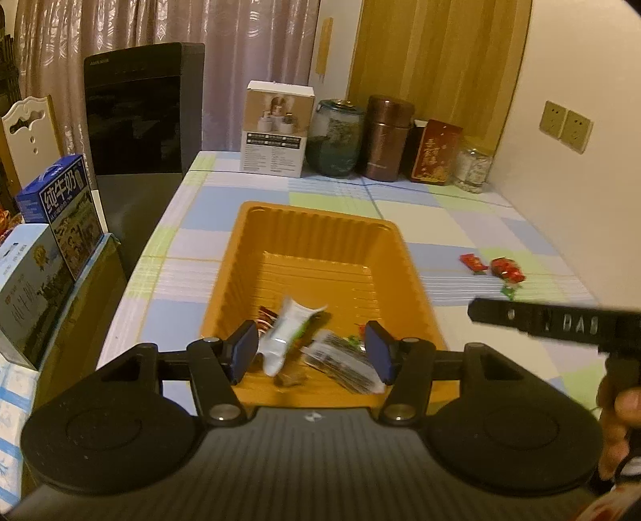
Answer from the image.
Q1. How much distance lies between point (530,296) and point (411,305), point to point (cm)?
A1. Looks like 29.7 centimeters.

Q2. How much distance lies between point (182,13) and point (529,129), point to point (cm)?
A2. Looks like 156.5 centimeters.

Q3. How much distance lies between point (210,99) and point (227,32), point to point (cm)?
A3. Looks like 37.3 centimeters.

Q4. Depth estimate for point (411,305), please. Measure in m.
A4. The camera is 0.306 meters from point (411,305).

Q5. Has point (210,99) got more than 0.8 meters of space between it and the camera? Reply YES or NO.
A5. YES

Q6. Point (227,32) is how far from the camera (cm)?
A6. It's roughly 112.9 centimeters from the lens.

